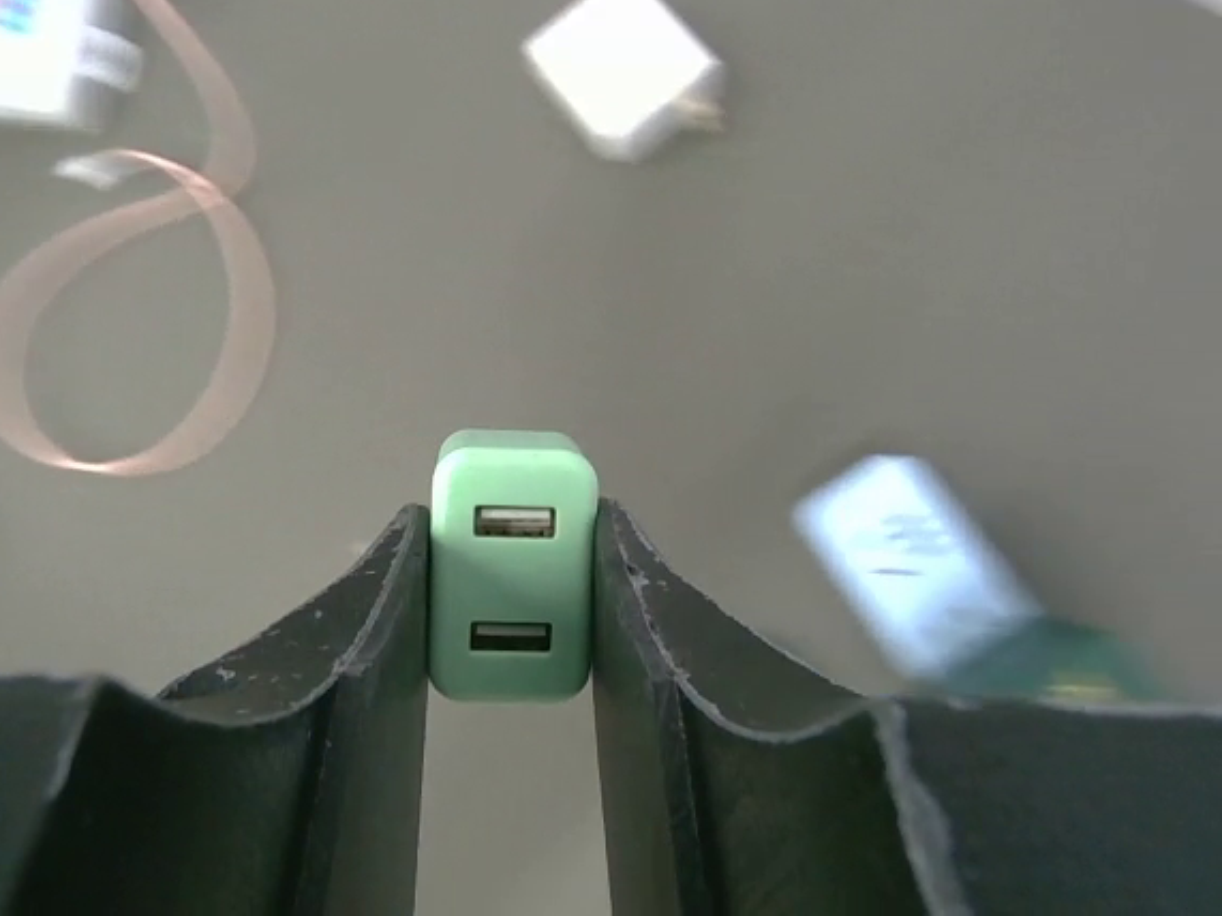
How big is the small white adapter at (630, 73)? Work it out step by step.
Real size ≈ 7.1 cm
Endpoints: (575, 3), (676, 131)
Apparent size = sqrt((676 - 575)^2 + (131 - 3)^2) = 163 px
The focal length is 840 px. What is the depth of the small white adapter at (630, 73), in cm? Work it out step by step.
Depth = focal length * real size / apparent size = 840 * 7.1 / 163 = 36.6 cm
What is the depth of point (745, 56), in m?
0.381
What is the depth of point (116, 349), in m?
0.426
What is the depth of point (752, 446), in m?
0.353
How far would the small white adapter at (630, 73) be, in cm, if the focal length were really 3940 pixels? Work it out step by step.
Depth = focal length * real size / apparent size = 3940 * 7.1 / 163 = 171.6 cm
